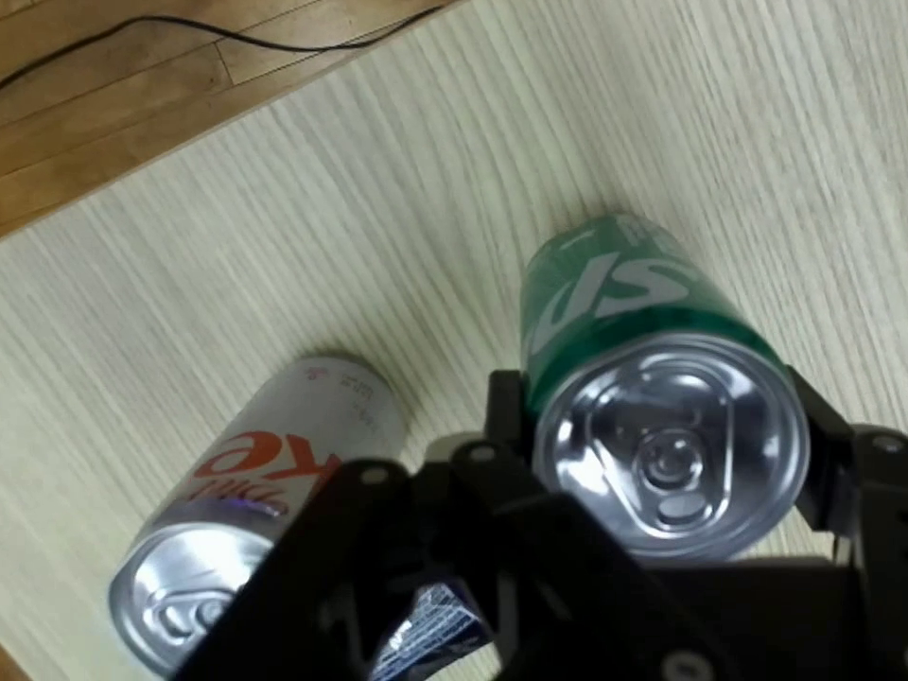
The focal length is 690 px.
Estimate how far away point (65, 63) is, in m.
0.91
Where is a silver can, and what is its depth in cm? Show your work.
Position in the image: (300, 427)
Endpoints: (115, 628), (377, 375)
Apparent size = sqrt((377 - 115)^2 + (628 - 375)^2) = 364 px
Actual size ≈ 10.9 cm
Depth = focal length * actual size / apparent size = 690 * 10.9 / 364 = 20.7 cm
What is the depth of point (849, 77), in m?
0.22
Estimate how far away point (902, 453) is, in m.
0.12
